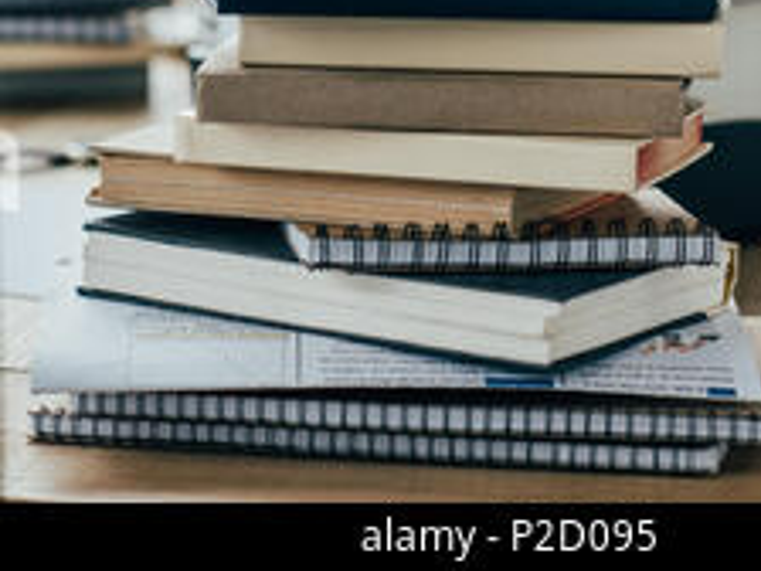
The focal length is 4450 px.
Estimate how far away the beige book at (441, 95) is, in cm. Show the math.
Edge pixels: (196, 88), (686, 113)
Physical size ~ 20.2 cm
Size in pixels = sqrt((686 - 196)**2 + (113 - 88)**2) = 491 px
Distance from the camera = focal length * physical size / size in pixels = 4450 * 20.2 / 491 = 183.1 cm
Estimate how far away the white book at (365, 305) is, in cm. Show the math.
Edge pixels: (80, 280), (719, 309)
Physical size ~ 26.4 cm
Size in pixels = sqrt((719 - 80)**2 + (309 - 280)**2) = 640 px
Distance from the camera = focal length * physical size / size in pixels = 4450 * 26.4 / 640 = 183.6 cm
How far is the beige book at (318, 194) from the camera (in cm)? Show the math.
Edge pixels: (97, 158), (604, 204)
Physical size ~ 21.1 cm
Size in pixels = sqrt((604 - 97)**2 + (204 - 158)**2) = 509 px
Distance from the camera = focal length * physical size / size in pixels = 4450 * 21.1 / 509 = 184.5 cm
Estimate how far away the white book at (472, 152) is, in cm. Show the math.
Edge pixels: (172, 149), (702, 152)
Physical size ~ 21.7 cm
Size in pixels = sqrt((702 - 172)**2 + (152 - 149)**2) = 530 px
Distance from the camera = focal length * physical size / size in pixels = 4450 * 21.7 / 530 = 182.2 cm
